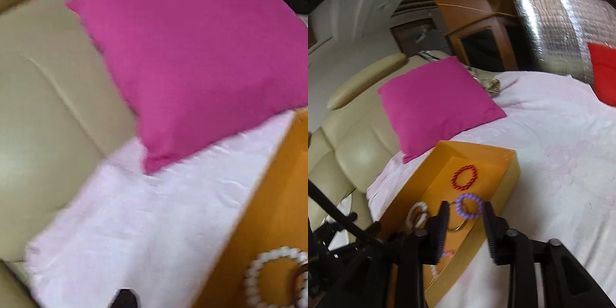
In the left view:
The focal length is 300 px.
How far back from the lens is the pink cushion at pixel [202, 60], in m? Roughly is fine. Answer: 0.39 meters
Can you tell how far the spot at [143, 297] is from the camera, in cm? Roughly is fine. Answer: 27 centimeters
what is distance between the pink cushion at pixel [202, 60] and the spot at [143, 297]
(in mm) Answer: 302 millimeters
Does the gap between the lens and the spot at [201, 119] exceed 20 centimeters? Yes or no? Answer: Yes
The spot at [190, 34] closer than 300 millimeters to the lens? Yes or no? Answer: No
